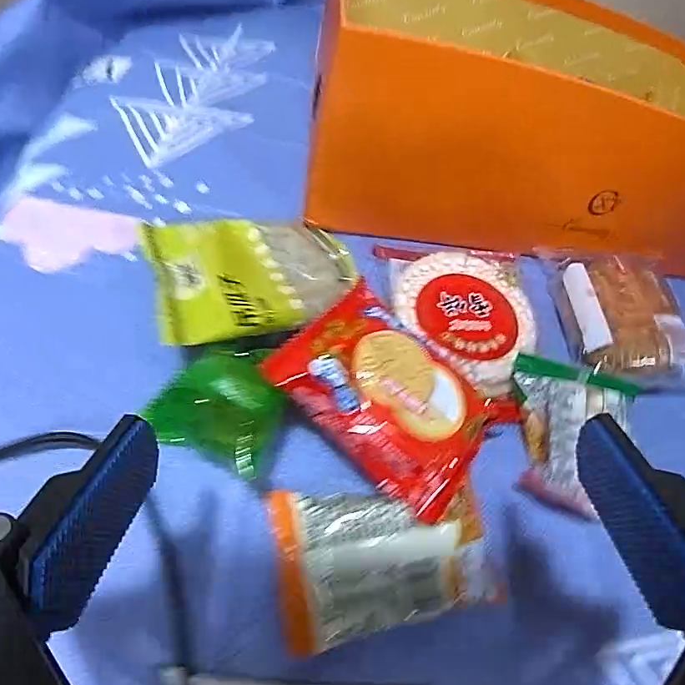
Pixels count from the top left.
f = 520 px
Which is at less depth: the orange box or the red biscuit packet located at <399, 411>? Out of the orange box and the red biscuit packet located at <399, 411>, closest to the camera is the red biscuit packet.
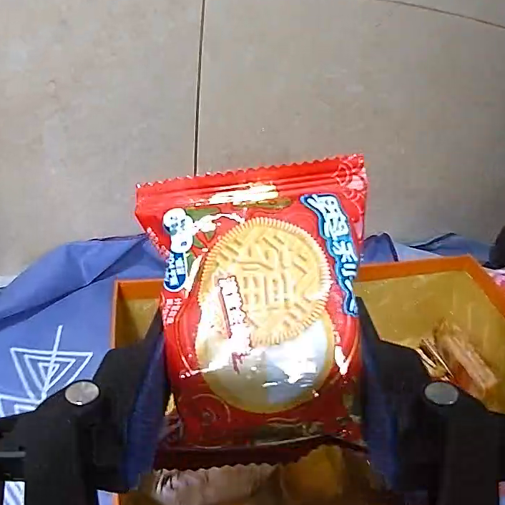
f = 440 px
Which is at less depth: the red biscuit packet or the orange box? Out of the red biscuit packet and the orange box, closest to the camera is the red biscuit packet.
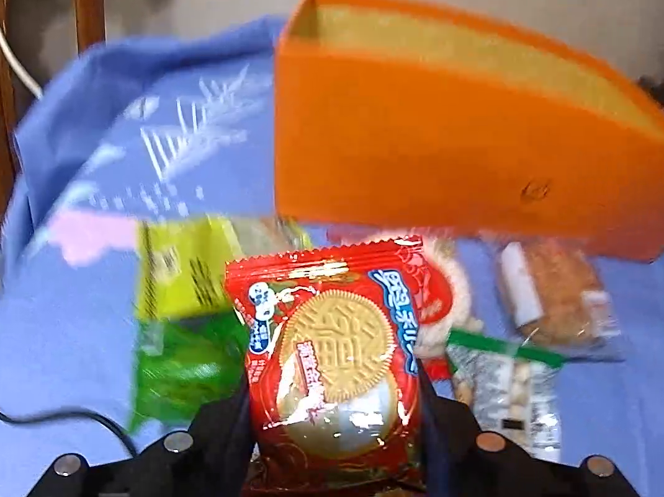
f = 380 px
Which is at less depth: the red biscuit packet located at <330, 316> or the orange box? Out of the red biscuit packet located at <330, 316> and the orange box, closest to the camera is the red biscuit packet.
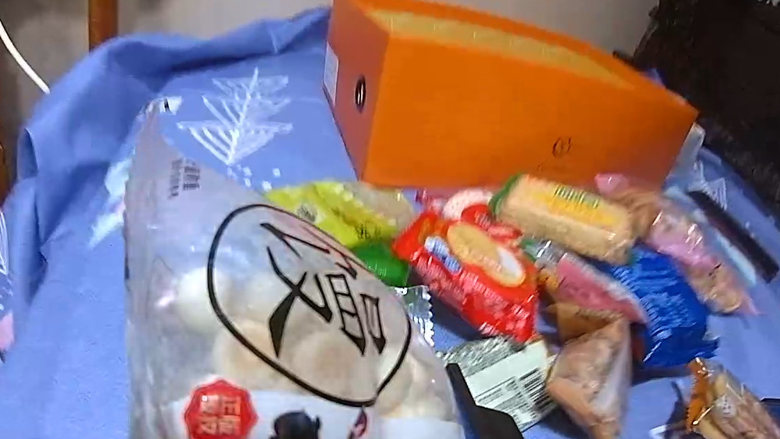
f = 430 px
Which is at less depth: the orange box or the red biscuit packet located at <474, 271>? Out of the orange box and the red biscuit packet located at <474, 271>, closest to the camera is the red biscuit packet.
